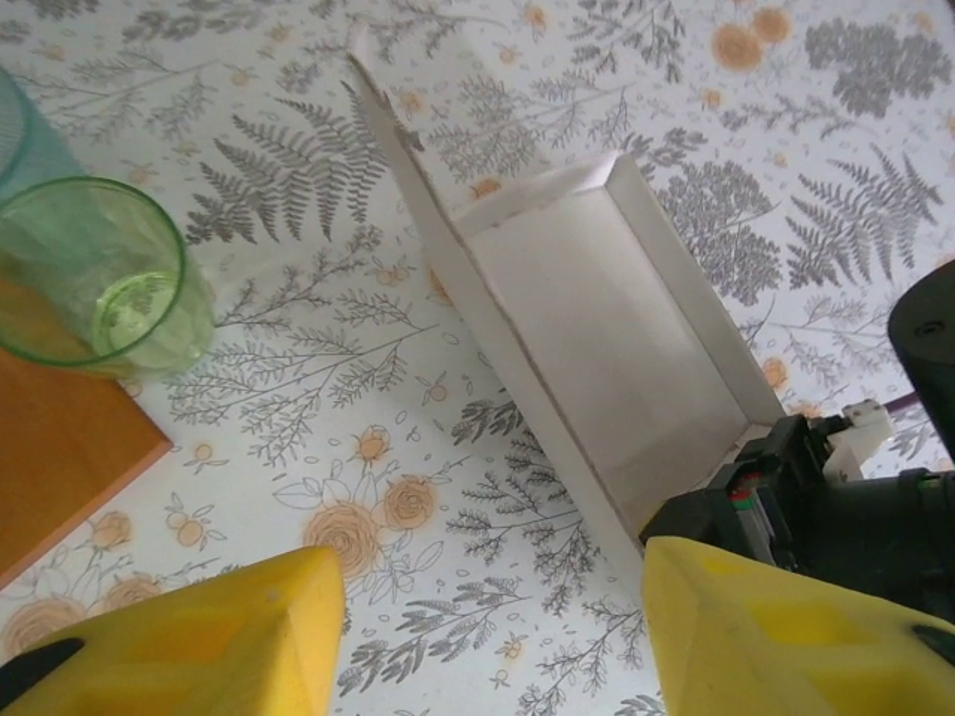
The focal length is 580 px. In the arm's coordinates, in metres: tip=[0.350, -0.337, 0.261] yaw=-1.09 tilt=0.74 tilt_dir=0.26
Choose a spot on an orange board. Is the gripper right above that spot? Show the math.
Orange board: at (60, 448)
Spot straight below the gripper: (409, 535)
Offset right in the picture ≈ -0.175 m
Offset up in the picture ≈ 0.045 m
Picture right, in the arm's axes = (cos(yaw), sin(yaw)) = (cos(-1.09), sin(-1.09)) = (0.462, -0.887)
Picture up, in the arm's axes = (-sin(yaw), cos(yaw)) = (0.887, 0.462)
Move = offset right × picture right + offset up × picture up = -0.175 × (0.462, -0.887) + 0.045 × (0.887, 0.462) = (-0.041, 0.176) m
Target = tip + move = (0.350, -0.337) + (-0.041, 0.176) = (0.309, -0.161) m
Distance to move = √((-0.041)² + 0.176²) = 0.181 m
Lined up (within 0.02 m)? 0.181 ≥ 0.02, so no
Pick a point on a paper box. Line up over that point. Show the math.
Paper box: at (597, 319)
Spot straight below the gripper: (409, 535)
Offset right in the picture ≈ 0.105 m
Offset up in the picture ≈ 0.120 m
Picture right, in the arm's axes = (cos(yaw), sin(yaw)) = (cos(-1.09), sin(-1.09)) = (0.462, -0.887)
Picture up, in the arm's axes = (-sin(yaw), cos(yaw)) = (0.887, 0.462)
Move = offset right × picture right + offset up × picture up = 0.105 × (0.462, -0.887) + 0.120 × (0.887, 0.462) = (0.155, -0.038) m
Target = tip + move = (0.350, -0.337) + (0.155, -0.038) = (0.505, -0.375) m
Distance to move = √(0.155² + (-0.038)²) = 0.160 m
Lined up before moving (within 0.02 m)? 0.160 ≥ 0.02, so no
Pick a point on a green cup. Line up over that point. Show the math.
Green cup: at (97, 276)
Spot straight below the gripper: (409, 535)
Offset right in the picture ≈ -0.173 m
Offset up in the picture ≈ 0.138 m
Picture right, in the arm's axes = (cos(yaw), sin(yaw)) = (cos(-1.09), sin(-1.09)) = (0.462, -0.887)
Picture up, in the arm's axes = (-sin(yaw), cos(yaw)) = (0.887, 0.462)
Move = offset right × picture right + offset up × picture up = -0.173 × (0.462, -0.887) + 0.138 × (0.887, 0.462) = (0.042, 0.217) m
Target = tip + move = (0.350, -0.337) + (0.042, 0.217) = (0.392, -0.120) m
Distance to move = √(0.042² + 0.217²) = 0.221 m
Lined up before moving (within 0.02 m)? 0.221 ≥ 0.02, so no
